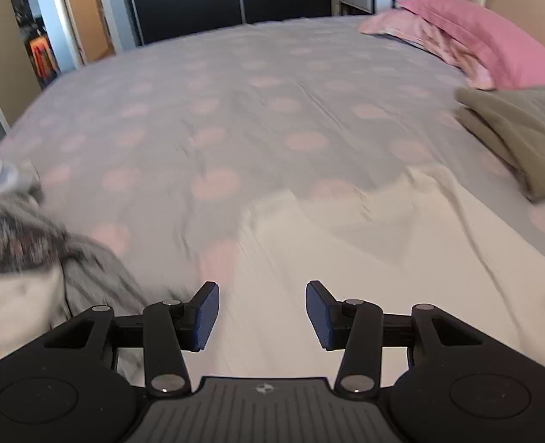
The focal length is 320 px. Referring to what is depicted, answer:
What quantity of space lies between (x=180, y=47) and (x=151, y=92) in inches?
16.61

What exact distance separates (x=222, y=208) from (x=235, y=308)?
157 millimetres

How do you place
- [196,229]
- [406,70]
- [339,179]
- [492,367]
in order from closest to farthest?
[492,367], [196,229], [339,179], [406,70]

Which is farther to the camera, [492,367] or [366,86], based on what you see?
[366,86]

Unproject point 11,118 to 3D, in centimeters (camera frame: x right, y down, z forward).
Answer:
(-158.1, -61.4, 140.3)

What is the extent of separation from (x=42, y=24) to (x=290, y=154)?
3792 mm

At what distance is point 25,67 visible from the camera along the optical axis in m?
1.611

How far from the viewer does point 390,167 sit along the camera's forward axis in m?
0.481

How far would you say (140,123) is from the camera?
655 mm

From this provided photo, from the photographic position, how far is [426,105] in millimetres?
621

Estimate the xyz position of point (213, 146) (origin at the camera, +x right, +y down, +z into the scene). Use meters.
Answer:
(-0.104, -0.133, 0.555)

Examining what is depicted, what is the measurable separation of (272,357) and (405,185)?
313 millimetres

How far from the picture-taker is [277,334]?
1.005 feet

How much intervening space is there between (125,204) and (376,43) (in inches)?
37.60

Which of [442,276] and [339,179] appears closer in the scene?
[442,276]

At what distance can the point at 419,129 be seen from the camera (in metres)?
0.554

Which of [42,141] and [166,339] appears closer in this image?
[166,339]

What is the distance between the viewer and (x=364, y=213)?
41.6 cm

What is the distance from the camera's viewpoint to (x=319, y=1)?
6.279ft

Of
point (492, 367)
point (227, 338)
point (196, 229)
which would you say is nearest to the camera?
point (492, 367)

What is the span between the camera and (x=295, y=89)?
2.298 feet

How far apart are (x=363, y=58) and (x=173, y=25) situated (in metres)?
1.672

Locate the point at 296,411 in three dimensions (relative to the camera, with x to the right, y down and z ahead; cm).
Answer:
(0.5, 3.6, 5.4)
